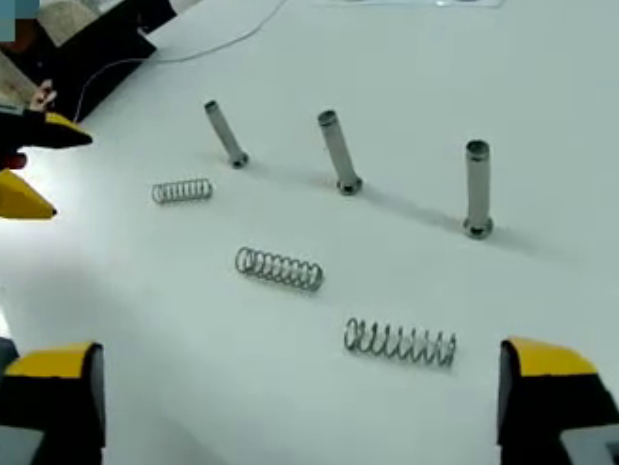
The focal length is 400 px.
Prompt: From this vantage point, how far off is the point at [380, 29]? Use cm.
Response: 40.7

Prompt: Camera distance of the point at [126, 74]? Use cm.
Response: 59.6

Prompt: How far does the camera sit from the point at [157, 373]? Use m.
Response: 0.206

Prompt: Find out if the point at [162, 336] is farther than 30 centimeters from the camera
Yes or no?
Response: no

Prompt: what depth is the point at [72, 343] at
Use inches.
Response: 9.3

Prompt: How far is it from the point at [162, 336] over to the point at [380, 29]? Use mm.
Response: 388

